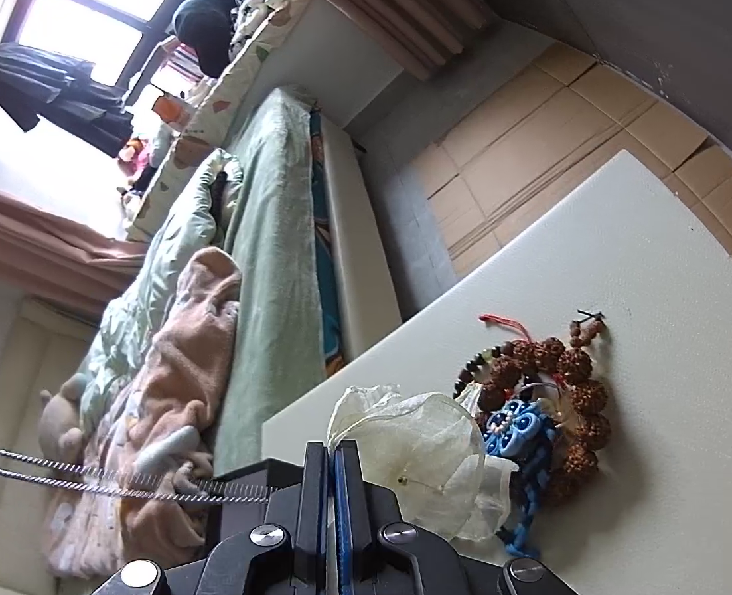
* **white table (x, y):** [652, 305]
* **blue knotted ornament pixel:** [519, 438]
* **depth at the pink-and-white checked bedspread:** not in frame
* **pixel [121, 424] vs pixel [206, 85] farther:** pixel [206, 85]
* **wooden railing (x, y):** not in frame
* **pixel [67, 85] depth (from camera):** 146.2 centimeters
